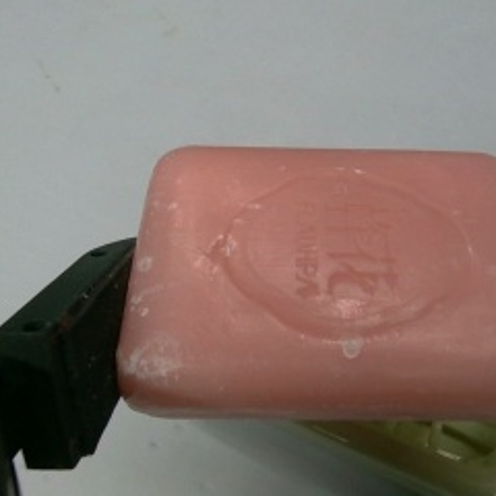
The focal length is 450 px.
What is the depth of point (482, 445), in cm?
12.4
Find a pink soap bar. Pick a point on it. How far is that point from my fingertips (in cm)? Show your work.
Where the fingertips would meet: at (326, 273), depth ≈ 11.2 cm
Pink soap bar: at (337, 294), depth ≈ 7.3 cm
Forward = object depth - fingertip depth = 7.3 - 11.2 = -3.9 cm
Right of the fingertips ≈ -0.1 cm
Down from the fingertips ≈ 0.1 cm
Total distance = √(forward² + right² + down²) = √((-3.9)² + (-0.1)² + 0.1²) = 3.9 cm
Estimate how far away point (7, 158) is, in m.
0.23
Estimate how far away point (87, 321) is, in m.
0.07
